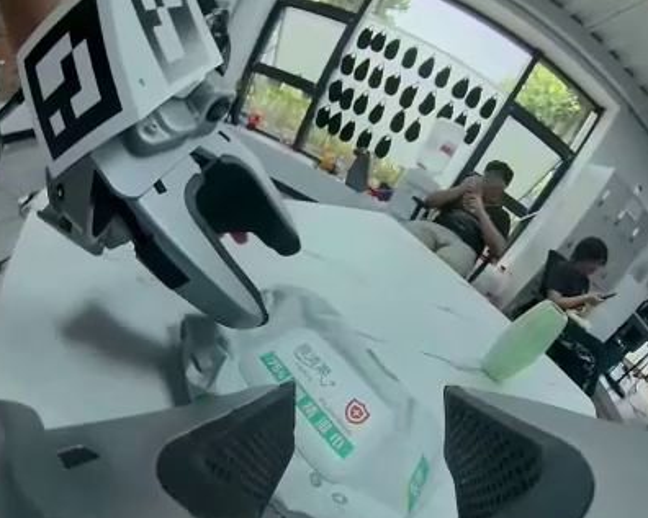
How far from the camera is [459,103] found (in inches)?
76.72

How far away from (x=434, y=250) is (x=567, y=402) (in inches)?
44.01

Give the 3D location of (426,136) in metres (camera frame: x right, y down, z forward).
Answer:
(0.985, -1.253, 2.187)

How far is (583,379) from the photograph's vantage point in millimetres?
878

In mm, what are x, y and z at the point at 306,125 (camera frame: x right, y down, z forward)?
(-220, -1444, 2517)

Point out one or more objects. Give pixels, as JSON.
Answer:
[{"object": "pack", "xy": [331, 412]}]

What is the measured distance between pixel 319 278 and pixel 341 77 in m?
2.67

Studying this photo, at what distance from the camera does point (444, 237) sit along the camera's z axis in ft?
4.34

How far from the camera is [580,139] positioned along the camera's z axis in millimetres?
1573

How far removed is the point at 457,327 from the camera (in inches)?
13.41

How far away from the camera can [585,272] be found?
3.793ft

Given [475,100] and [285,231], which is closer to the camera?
[285,231]

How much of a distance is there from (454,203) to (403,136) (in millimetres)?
1206

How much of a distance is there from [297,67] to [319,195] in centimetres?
144.9

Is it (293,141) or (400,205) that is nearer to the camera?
(400,205)

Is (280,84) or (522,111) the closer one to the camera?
(522,111)

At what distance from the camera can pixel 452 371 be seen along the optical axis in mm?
257

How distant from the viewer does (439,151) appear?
1737mm
